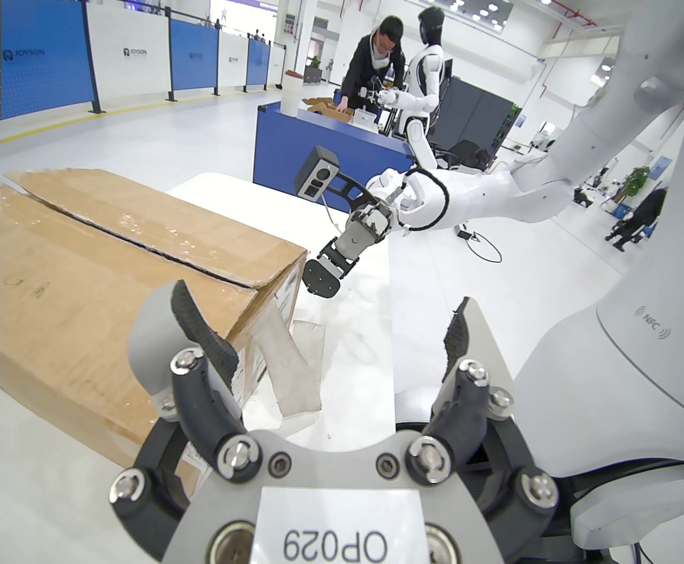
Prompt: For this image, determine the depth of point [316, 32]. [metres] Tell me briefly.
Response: Point [316, 32] has a depth from the camera of 5.150 metres.

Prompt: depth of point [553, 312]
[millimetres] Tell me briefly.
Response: Point [553, 312] sits 2016 millimetres from the camera.

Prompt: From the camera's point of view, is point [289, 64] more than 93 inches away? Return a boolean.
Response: True

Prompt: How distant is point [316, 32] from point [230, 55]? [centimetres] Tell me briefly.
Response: Measured in 3D, the distance from point [230, 55] to point [316, 32] is 210.8 centimetres.

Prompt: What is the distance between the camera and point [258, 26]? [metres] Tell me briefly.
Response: Point [258, 26] has a depth from the camera of 4.791 metres.

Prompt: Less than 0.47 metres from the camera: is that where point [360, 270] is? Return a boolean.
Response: False

